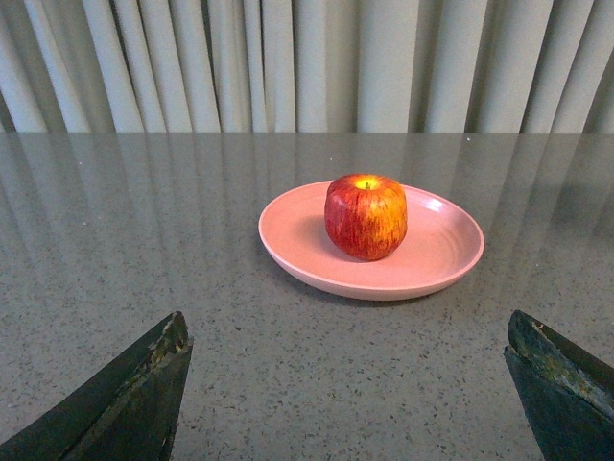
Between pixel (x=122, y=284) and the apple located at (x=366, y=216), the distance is 20.5 cm.
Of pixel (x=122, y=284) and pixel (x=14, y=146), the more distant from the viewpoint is pixel (x=14, y=146).
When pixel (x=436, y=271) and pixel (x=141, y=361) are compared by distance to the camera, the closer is pixel (x=141, y=361).
